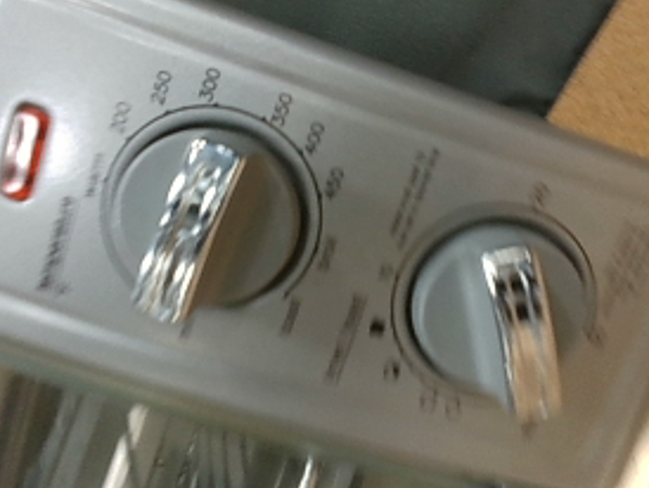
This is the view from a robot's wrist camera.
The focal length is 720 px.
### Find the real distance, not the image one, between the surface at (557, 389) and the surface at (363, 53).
~298 mm

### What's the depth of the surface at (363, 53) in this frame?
~400 mm

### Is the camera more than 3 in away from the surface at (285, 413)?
yep

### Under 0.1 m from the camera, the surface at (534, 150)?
nope

